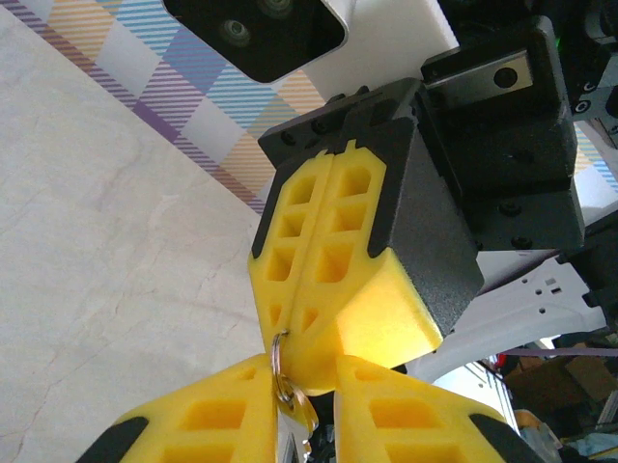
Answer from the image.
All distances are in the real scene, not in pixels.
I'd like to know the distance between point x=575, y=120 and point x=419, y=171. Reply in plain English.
~127 millimetres
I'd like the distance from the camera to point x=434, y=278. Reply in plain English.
Estimated at 94 millimetres.
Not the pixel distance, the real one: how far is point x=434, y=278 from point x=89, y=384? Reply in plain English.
~357 millimetres
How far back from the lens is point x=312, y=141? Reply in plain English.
The camera is 140 millimetres from point x=312, y=141.
